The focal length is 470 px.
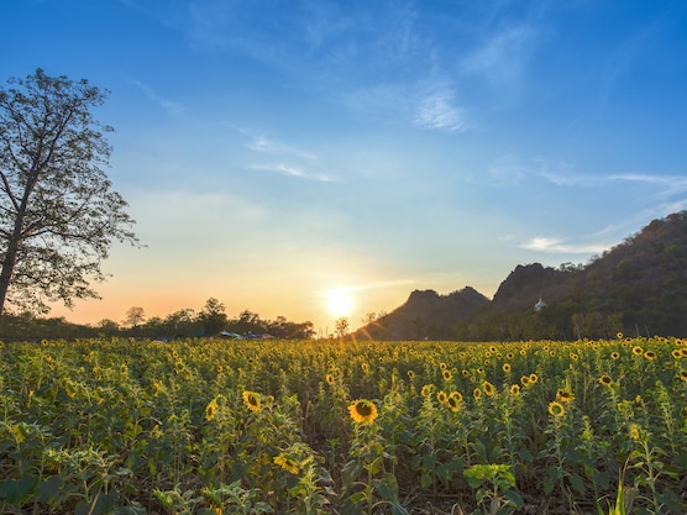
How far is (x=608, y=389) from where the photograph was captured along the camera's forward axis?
18.8 ft

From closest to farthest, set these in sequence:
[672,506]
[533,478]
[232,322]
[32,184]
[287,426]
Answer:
[672,506]
[287,426]
[533,478]
[32,184]
[232,322]

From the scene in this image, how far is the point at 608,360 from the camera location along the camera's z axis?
885cm

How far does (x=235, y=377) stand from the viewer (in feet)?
29.5

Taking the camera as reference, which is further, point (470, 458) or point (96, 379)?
point (96, 379)

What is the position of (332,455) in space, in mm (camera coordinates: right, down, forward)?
(-113, 2204, 5272)

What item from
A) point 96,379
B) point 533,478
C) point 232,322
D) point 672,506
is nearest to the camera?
point 672,506

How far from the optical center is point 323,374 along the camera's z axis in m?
10.0

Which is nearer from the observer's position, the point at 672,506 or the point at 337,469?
the point at 672,506

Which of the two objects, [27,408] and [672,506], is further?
[27,408]

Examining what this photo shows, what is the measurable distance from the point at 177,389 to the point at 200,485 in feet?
5.57

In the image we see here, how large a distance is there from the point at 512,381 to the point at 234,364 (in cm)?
654

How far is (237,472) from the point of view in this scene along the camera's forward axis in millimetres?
3578

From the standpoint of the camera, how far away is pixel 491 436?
465 cm

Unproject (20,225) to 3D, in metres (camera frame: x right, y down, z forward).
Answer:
(-13.51, -1.34, 20.28)

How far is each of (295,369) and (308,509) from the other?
726 centimetres

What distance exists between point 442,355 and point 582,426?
286 inches

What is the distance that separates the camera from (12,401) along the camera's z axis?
500 cm

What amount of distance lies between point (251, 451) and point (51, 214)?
1935 centimetres

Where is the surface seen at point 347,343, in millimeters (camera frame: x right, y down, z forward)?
(210, 3934, 21457)

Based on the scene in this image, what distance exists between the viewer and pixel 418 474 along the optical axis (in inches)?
197

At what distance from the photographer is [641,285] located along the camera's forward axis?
60.9m

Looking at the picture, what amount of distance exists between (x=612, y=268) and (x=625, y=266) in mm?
7777
